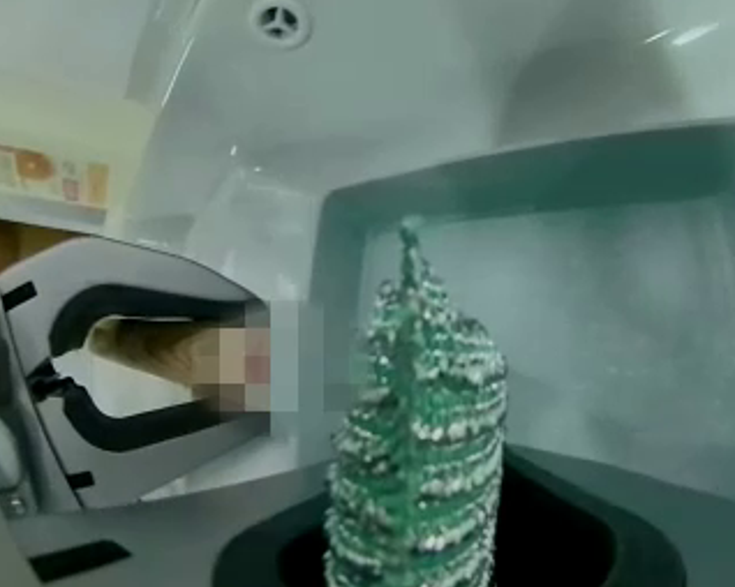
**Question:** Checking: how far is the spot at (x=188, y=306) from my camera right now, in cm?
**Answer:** Approximately 15.2 centimetres

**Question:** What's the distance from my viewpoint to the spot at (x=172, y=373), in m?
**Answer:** Approximately 0.168 metres

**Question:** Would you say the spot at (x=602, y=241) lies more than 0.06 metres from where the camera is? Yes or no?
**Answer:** Yes

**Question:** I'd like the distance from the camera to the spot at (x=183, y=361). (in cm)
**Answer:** Approximately 16.5 centimetres

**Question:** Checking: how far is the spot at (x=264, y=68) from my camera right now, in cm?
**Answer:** Approximately 15.5 centimetres

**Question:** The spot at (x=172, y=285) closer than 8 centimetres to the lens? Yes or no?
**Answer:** No

